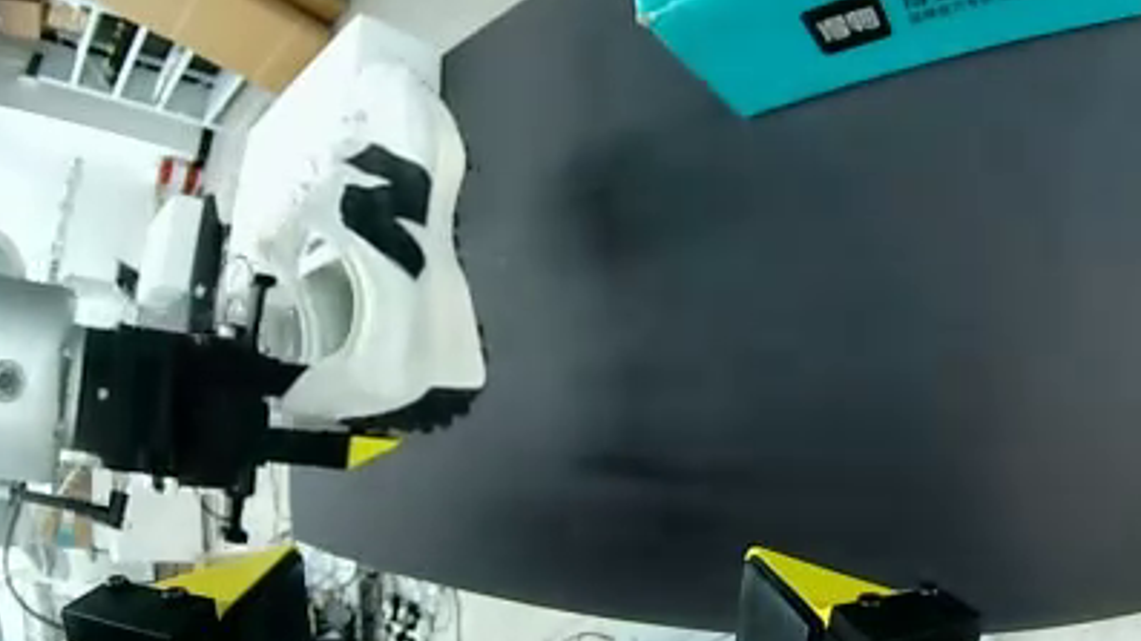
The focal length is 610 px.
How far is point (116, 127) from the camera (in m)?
4.19
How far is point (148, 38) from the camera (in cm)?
406.0
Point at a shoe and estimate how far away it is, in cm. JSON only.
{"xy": [372, 311], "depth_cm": 33.7}
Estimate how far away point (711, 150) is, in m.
0.49
